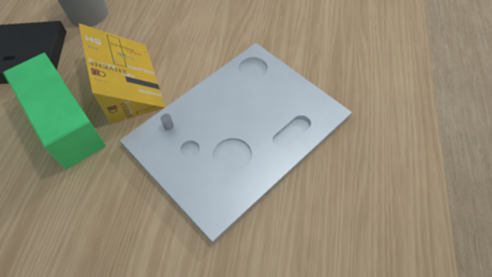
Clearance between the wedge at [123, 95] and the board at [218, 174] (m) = 0.007m
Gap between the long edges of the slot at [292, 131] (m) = 0.020m
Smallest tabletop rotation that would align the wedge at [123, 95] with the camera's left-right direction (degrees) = 69°
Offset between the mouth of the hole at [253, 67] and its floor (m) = 0.004m
